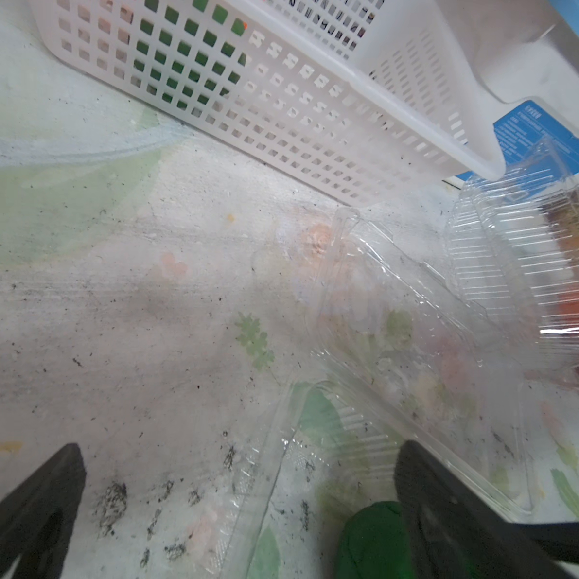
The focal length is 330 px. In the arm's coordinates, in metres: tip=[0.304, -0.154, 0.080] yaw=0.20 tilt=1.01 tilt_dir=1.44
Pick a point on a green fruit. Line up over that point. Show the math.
Green fruit: pixel (368, 541)
Spot straight below the gripper: (171, 458)
Offset right in the picture ≈ 0.099 m
Offset up in the picture ≈ -0.035 m
Picture right, in the arm's axes = (cos(yaw), sin(yaw)) = (cos(0.20), sin(0.20)) = (0.980, 0.199)
Picture up, in the arm's axes = (-sin(yaw), cos(yaw)) = (-0.199, 0.980)
Move = offset right * picture right + offset up * picture up = 0.099 * (0.980, 0.199) + (-0.035) * (-0.199, 0.980) = (0.104, -0.015) m
Target = tip + move = (0.304, -0.154) + (0.104, -0.015) = (0.408, -0.169) m
Length of the move = sqrt(0.104^2 + (-0.015)^2) = 0.105 m
Lined up already (within 0.02 m)? 0.105 >= 0.02, so no
